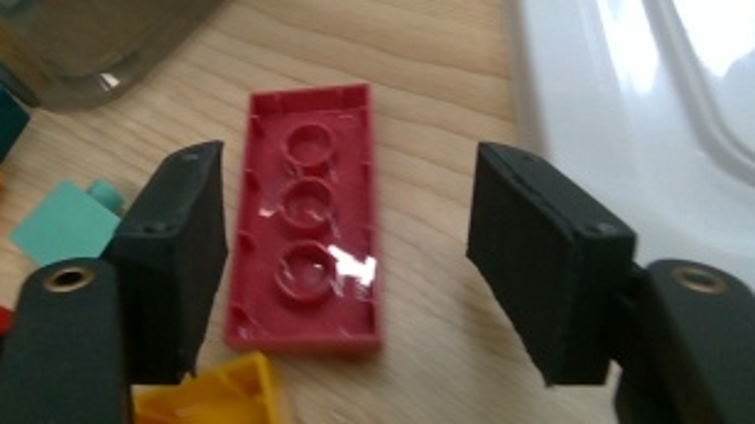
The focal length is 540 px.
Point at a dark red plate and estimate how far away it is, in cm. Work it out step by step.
Position in the image: (314, 216)
Edge pixels: (239, 220), (376, 220)
Size in the image = 376 - 239 = 137 px
True size ≈ 3.1 cm
Depth = focal length * true size / size in the image = 540 * 3.1 / 137 = 12.2 cm
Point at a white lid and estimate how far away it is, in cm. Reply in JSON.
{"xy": [672, 55], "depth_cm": 13.2}
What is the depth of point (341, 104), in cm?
13.7
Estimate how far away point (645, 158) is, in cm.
11.7
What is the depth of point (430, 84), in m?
0.15
